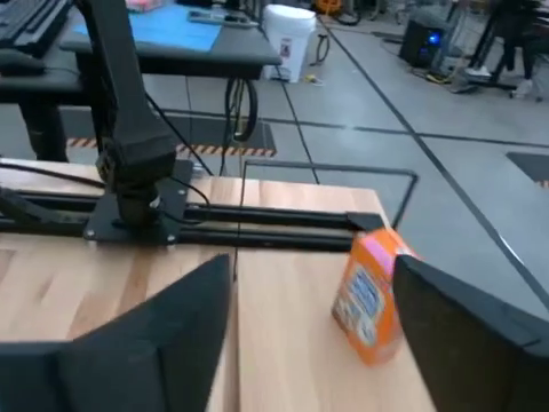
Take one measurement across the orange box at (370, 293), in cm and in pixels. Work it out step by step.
Physical size ≈ 13.6 cm
Opposite edges: (361, 359), (379, 230)
Size in pixels = √((379 − 361)² + (359 − 230)²) = 130 px
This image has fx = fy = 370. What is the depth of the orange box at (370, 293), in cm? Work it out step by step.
Depth = focal length × physical size / size in pixels = 370 × 13.6 / 130 = 38.7 cm
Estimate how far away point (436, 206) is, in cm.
224.3
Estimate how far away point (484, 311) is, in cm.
6.9
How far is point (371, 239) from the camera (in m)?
0.350
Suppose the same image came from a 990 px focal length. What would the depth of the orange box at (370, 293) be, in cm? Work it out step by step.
Depth = focal length × physical size / size in pixels = 990 × 13.6 / 130 = 103.6 cm
